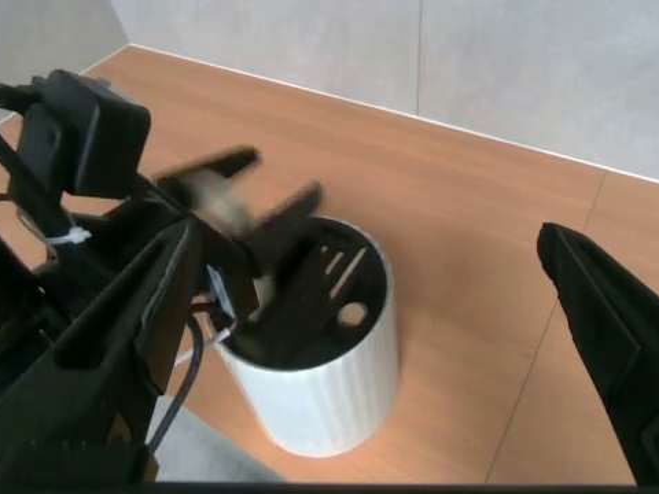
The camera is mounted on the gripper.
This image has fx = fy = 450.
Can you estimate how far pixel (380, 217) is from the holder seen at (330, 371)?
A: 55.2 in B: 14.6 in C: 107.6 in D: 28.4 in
B
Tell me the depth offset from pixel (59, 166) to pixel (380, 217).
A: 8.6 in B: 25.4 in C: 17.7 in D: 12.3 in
C
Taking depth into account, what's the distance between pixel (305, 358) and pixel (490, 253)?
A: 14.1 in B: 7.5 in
A
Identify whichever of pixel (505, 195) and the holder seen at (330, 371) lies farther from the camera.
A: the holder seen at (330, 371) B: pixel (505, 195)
B
